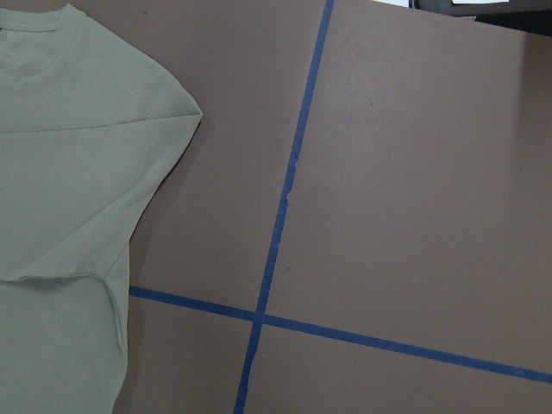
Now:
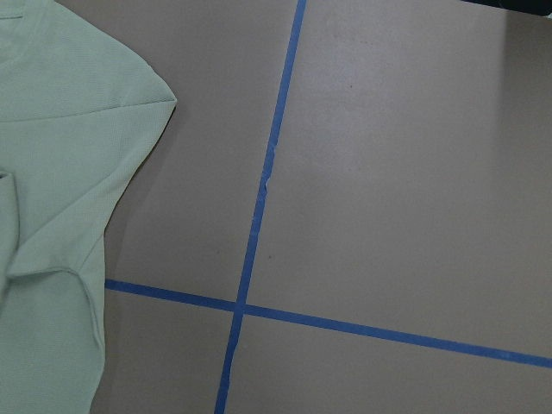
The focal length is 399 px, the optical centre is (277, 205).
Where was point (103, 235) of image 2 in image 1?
[129, 243]
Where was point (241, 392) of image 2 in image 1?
[259, 401]
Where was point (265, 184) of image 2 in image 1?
[286, 197]
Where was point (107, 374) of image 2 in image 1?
[129, 379]
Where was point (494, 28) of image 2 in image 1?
[513, 50]
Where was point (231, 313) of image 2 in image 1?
[250, 323]
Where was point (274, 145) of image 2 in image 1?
[296, 159]
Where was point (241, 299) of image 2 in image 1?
[260, 309]
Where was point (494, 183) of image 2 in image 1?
[510, 202]
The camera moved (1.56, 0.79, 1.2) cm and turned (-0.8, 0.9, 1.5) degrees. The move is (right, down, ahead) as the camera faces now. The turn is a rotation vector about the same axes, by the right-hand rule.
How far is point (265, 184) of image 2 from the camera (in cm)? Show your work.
In image 1: (286, 197)
Lens distortion: small
Corrected for the turn = (286, 197) rotated by (0.8, -0.9, -1.5) degrees = (279, 191)
Disparity in x = 279 − 265 = 14 px
Pixels from centre = 279 − 277 = 2 px
Depth = (focal length × move right − pixels from centre × move ahead) ÷ disparity = (399 × 1.56 − 2 × 1.2) ÷ 14 = (622.44 − 2.4) ÷ 14 = 620.04 ÷ 14 = 44.3 cm
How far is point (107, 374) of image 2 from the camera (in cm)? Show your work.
In image 1: (129, 379)
Lens distortion: small
Corrected for the turn = (129, 379) rotated by (0.8, -0.9, -1.5) degrees = (127, 377)
Disparity in x = 127 − 107 = 20 px
Pixels from centre = 127 − 277 = -150 px
Depth = (focal length × move right − pixels from centre × move ahead) ÷ disparity = (399 × 1.56 − (-150) × 1.2) ÷ 20 = (622.44 − (-180)) ÷ 20 = 802.44 ÷ 20 = 40.1 cm
